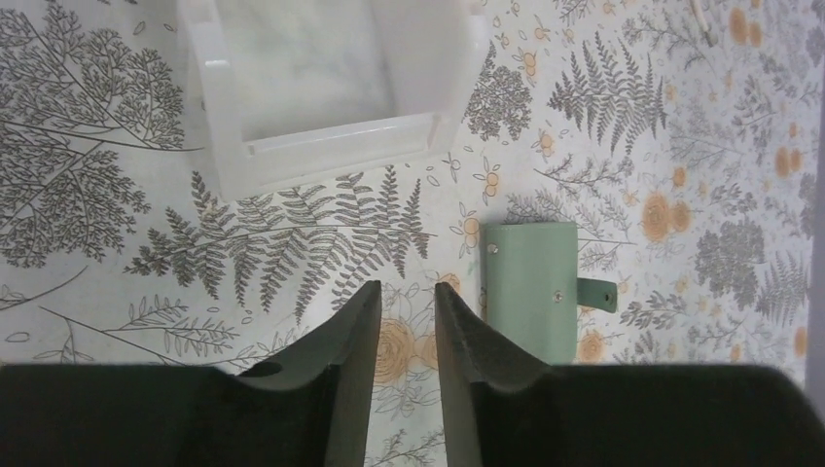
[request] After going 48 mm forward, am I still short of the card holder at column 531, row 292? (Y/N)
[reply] Y.
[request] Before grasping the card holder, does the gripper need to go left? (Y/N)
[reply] N.
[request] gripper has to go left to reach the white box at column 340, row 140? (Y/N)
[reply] Y.
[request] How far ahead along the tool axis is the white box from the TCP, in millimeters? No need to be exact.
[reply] In the gripper's forward direction, the gap from the tips to the white box measures 70 mm.
